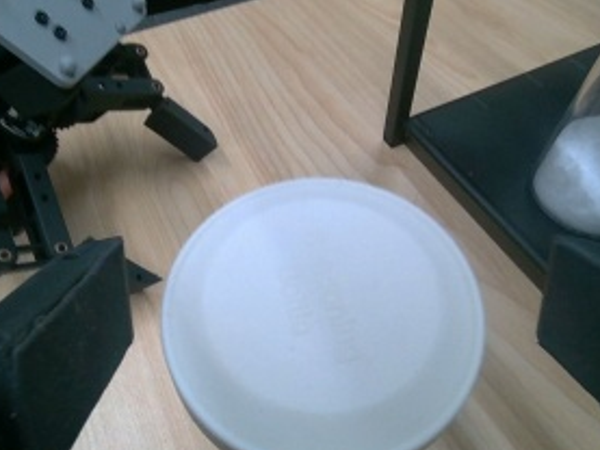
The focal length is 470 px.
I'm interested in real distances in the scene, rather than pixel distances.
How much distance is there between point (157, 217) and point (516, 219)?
18.6 centimetres

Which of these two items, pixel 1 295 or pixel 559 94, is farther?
pixel 559 94

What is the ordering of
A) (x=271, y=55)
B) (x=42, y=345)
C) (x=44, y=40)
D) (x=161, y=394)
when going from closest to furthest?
(x=42, y=345) < (x=44, y=40) < (x=161, y=394) < (x=271, y=55)

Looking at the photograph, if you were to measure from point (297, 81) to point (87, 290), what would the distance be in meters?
0.278

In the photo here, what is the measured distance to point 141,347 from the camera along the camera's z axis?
21.1cm

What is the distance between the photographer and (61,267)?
0.246ft

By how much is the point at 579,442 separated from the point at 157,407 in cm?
16.9

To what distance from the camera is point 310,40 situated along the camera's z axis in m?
0.353

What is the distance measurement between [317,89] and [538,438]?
0.769ft

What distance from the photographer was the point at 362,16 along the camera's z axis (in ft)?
1.222

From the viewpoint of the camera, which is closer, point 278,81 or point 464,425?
point 464,425

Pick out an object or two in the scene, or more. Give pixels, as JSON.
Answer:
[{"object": "white jar", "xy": [321, 325]}]

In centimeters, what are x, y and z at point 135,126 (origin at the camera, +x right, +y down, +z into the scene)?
(-10.6, -6.3, 29.9)

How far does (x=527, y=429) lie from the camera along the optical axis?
0.189m

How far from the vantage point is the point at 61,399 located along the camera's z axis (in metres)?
0.064

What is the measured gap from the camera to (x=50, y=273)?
0.073 m

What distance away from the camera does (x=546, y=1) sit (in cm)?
38.3

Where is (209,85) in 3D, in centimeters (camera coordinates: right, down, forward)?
(-6.3, -9.6, 32.3)
